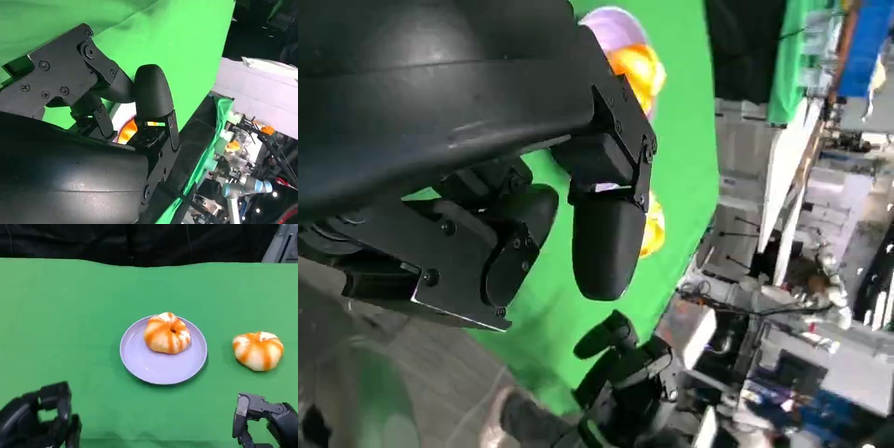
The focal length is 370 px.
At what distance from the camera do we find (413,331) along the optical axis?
3.630 ft

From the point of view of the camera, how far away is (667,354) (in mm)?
334

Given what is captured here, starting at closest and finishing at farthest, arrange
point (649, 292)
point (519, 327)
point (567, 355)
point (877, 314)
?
1. point (519, 327)
2. point (567, 355)
3. point (649, 292)
4. point (877, 314)

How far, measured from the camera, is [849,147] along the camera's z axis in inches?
152.18

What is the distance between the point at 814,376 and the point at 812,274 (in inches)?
20.96

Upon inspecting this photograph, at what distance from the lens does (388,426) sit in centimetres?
36.9

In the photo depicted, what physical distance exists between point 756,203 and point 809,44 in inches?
23.29

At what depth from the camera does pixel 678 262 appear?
79.1 cm

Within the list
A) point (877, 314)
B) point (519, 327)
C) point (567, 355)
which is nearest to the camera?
point (519, 327)

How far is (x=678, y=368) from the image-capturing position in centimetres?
35.8

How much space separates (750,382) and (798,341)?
14.70 inches

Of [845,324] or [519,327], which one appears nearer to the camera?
[519,327]

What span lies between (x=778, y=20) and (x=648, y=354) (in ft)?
2.924

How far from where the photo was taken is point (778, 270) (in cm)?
200.0

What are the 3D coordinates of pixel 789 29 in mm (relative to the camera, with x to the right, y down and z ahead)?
(447, -467, 863)

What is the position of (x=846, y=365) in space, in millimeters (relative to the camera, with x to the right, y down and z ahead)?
(1174, 670, 1732)

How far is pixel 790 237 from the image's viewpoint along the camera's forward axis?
1.940m

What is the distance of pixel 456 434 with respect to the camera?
1330 mm

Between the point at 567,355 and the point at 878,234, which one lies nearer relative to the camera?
the point at 567,355

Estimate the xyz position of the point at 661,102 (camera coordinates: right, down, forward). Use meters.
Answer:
(0.093, -0.188, 0.562)

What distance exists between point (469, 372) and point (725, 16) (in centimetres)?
138.2

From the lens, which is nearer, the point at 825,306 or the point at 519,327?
the point at 519,327

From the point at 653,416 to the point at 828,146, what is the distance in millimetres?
4501
